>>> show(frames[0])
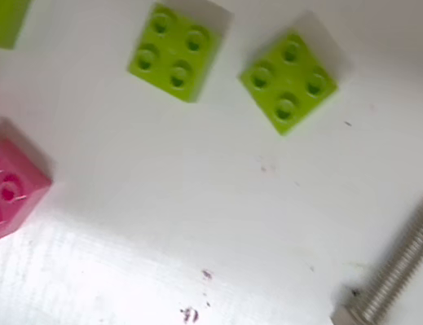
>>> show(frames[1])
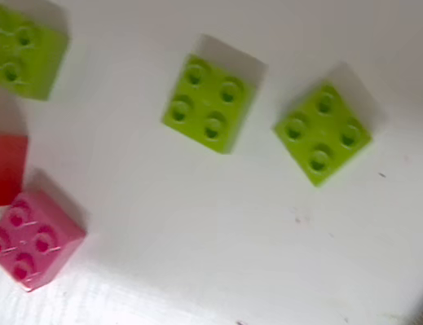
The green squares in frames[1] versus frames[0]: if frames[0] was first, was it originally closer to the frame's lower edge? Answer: no
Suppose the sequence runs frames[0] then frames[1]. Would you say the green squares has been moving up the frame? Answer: no
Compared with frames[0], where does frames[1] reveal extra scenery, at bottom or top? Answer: top
